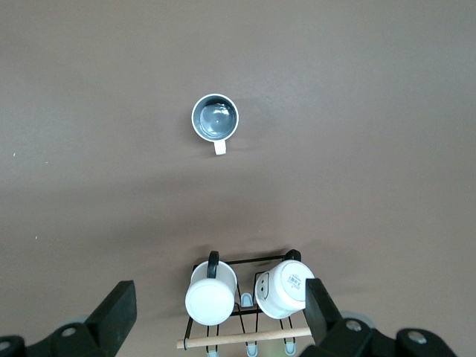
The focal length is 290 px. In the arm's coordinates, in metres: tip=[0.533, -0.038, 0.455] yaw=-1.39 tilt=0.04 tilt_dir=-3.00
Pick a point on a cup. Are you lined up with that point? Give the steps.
Cup: pixel (210, 293)
Going straight down, the gripper lands at: (233, 174)
Offset right in the picture: about -0.039 m
Offset up in the picture: about -0.188 m
Picture right, in the arm's axes = (cos(yaw), sin(yaw)) = (cos(-1.39), sin(-1.39)) = (0.180, -0.984)
Picture up, in the arm's axes = (-sin(yaw), cos(yaw)) = (0.984, 0.180)
Move = offset right * picture right + offset up * picture up = -0.039 * (0.180, -0.984) + (-0.188) * (0.984, 0.180) = (-0.192, 0.005) m
New position = tip + move = (0.533, -0.038) + (-0.192, 0.005) = (0.341, -0.033) m
Distance to move = sqrt((-0.192)^2 + 0.005^2) = 0.192 m
Lined up (within 0.02 m)? 0.192 >= 0.02, so no
